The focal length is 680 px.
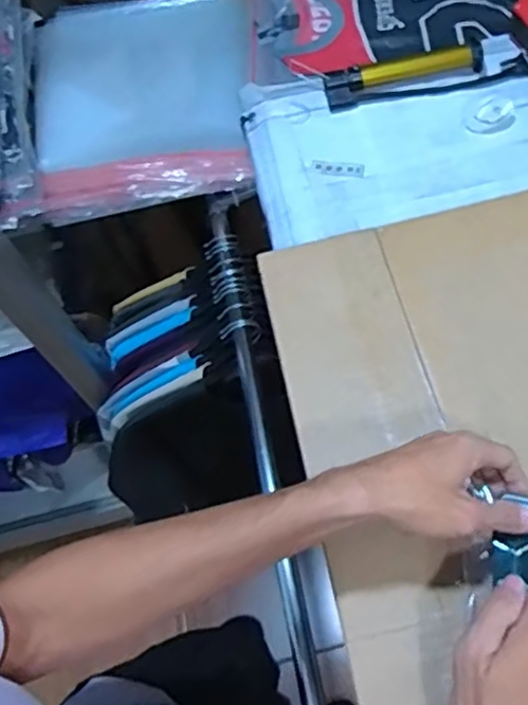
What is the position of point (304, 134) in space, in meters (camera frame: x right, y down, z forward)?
(0.047, -0.256, 0.769)

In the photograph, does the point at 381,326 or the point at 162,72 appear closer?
the point at 381,326

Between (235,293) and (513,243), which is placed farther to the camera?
(235,293)

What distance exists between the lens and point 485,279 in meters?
0.682

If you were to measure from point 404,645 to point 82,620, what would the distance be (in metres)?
0.236

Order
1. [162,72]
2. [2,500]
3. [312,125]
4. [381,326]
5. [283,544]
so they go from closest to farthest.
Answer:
[283,544] → [381,326] → [312,125] → [162,72] → [2,500]

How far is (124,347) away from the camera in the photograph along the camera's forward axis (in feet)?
3.366

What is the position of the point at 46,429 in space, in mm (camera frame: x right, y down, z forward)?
(-335, 113, 1103)

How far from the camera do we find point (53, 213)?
2.844ft

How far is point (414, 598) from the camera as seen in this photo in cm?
54.6

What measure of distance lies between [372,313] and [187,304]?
393mm

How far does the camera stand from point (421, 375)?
615 millimetres

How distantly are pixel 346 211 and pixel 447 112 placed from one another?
0.577ft

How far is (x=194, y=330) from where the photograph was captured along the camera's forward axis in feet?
3.170

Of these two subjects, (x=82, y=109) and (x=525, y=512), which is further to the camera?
(x=82, y=109)

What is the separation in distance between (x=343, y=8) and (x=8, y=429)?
32.27 inches

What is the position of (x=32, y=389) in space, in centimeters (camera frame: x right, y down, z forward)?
(-37.0, 5.3, 113.8)

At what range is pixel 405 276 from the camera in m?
0.671

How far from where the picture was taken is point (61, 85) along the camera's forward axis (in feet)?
3.074

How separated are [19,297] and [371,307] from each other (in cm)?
46.5

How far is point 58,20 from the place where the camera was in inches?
41.16

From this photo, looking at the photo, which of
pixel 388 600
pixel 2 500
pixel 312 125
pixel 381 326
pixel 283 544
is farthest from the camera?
pixel 2 500

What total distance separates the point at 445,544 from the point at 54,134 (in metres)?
0.714
